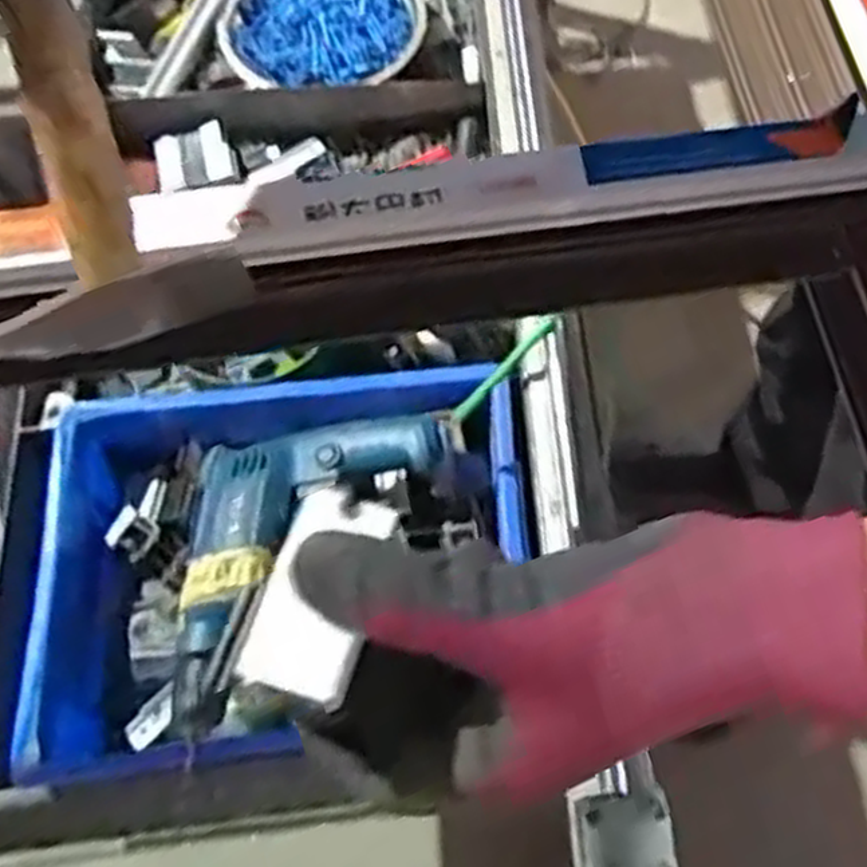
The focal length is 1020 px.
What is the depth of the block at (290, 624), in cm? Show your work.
Endpoints: (349, 490), (277, 693)
Actual span ~ 6.4 cm
Apparent span = sqrt((349 - 277)**2 + (693 - 490)**2) = 215 px
Distance = focal length * actual span / apparent span = 1020 * 6.4 / 215 = 30.4 cm
